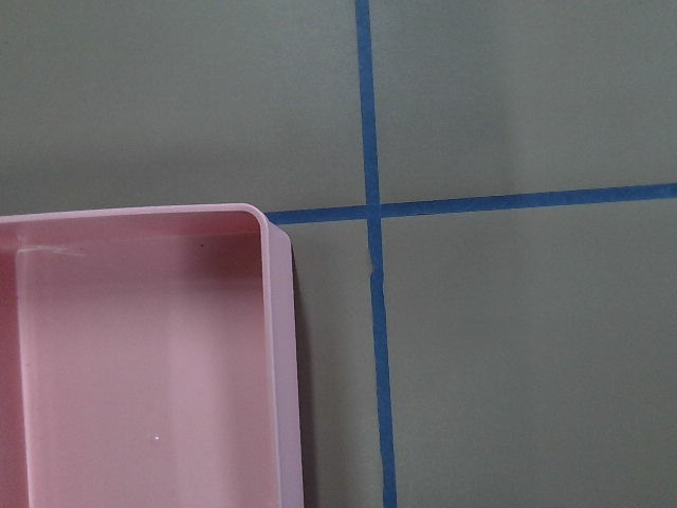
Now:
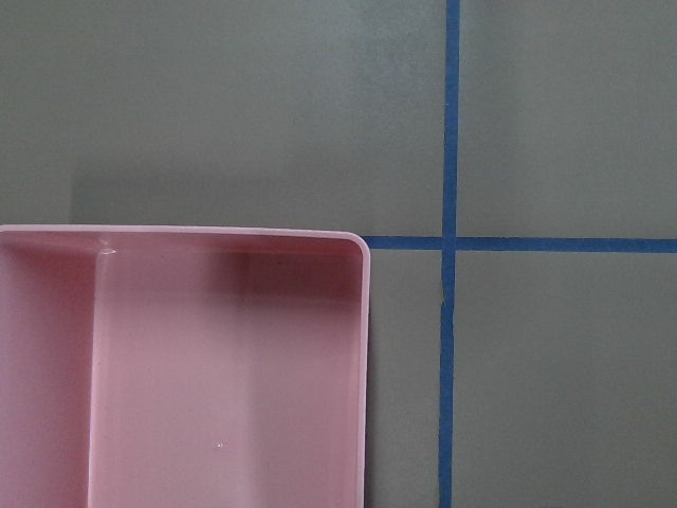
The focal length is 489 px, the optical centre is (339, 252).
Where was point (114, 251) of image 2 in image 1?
[33, 247]
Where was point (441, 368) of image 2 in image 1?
[375, 341]
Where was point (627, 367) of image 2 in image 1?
[563, 325]
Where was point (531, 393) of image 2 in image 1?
[467, 359]
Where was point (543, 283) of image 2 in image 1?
[471, 245]
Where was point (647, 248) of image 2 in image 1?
[576, 200]
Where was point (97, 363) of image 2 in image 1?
[26, 364]
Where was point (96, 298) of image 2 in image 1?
[19, 297]
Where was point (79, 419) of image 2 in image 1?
[11, 422]
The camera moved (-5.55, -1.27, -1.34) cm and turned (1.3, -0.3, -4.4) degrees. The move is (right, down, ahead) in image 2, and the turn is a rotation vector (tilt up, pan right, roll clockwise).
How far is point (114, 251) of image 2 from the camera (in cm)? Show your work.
Match in image 1: (33, 247)
Lens distortion: small
Without the rotation = (33, 247) rotated by (-1.3, 0.3, 4.4) degrees = (38, 235)
Parallax in x = 38 − 114 = -76 px
Pixels from centre = 38 − 339 = -301 px
Depth = (focal length × move right − pixels from centre × move ahead) / parallax = (489 × (-5.55) − (-301) × (-1.34)) / (-76) = (-2713.95 − 403.34) / (-76) = -3117.29 / (-76) = 41.0 cm
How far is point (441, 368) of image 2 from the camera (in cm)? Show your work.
Match in image 1: (375, 341)
Lens distortion: small
Without the rotation = (375, 341) rotated by (-1.3, 0.3, 4.4) degrees = (370, 355)
Parallax in x = 370 − 441 = -71 px
Pixels from centre = 370 − 339 = 31 px
Depth = (focal length × move right − pixels from centre × move ahead) / parallax = (489 × (-5.55) − 31 × (-1.34)) / (-71) = (-2713.95 − (-41.54)) / (-71) = -2672.41 / (-71) = 37.6 cm
